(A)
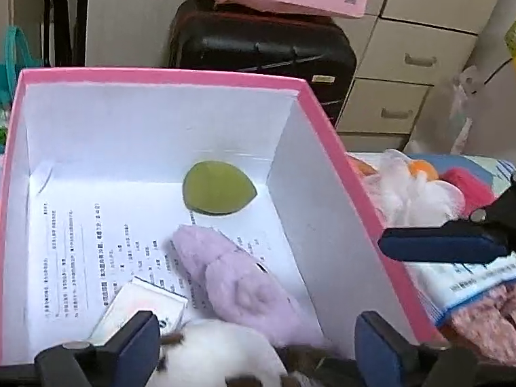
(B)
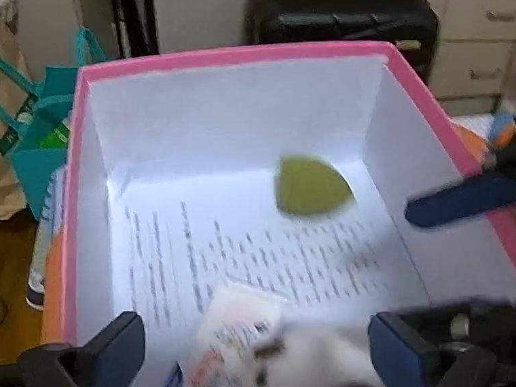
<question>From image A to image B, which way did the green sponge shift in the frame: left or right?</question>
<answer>right</answer>
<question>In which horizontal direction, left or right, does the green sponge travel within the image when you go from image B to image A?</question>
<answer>left</answer>
